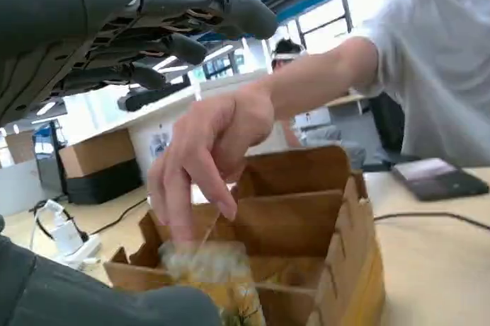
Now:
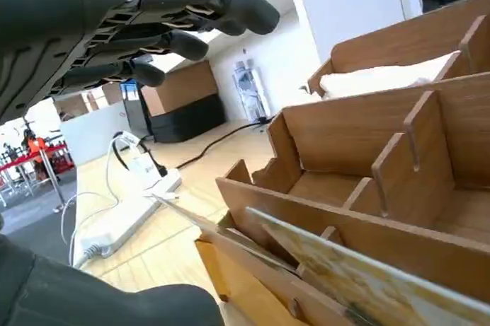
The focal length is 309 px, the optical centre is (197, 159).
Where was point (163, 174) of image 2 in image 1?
[85, 240]
